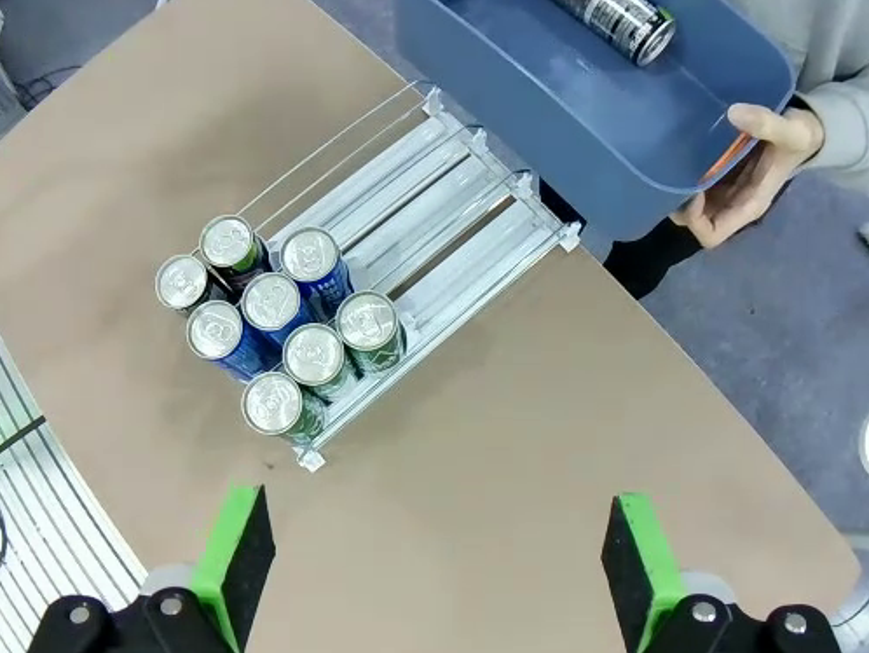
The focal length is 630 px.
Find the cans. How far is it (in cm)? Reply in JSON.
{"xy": [274, 334], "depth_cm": 52.1}
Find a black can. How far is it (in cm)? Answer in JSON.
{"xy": [622, 9], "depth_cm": 45.5}
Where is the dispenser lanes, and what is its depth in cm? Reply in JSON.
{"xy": [430, 192], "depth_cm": 69.0}
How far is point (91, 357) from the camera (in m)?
0.66
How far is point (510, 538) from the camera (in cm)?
60.9
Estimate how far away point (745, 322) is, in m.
1.61
